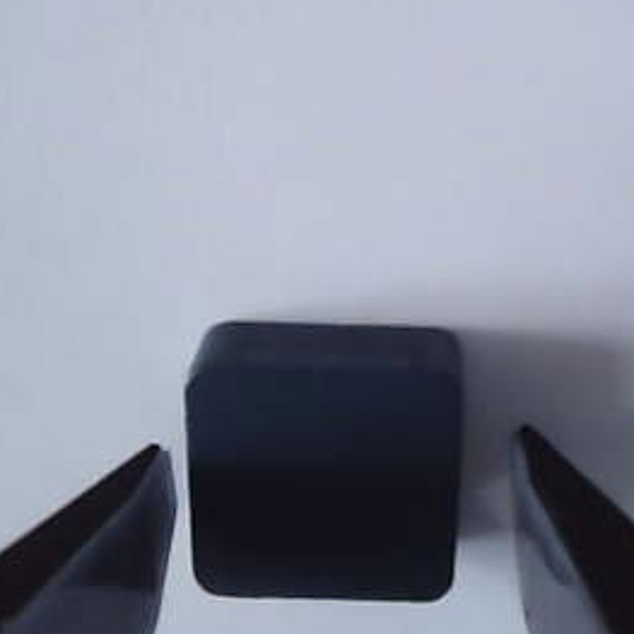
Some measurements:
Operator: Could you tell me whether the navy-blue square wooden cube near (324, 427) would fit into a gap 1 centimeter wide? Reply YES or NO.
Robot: NO
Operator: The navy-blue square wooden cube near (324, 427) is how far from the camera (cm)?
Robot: That's 12 centimeters.
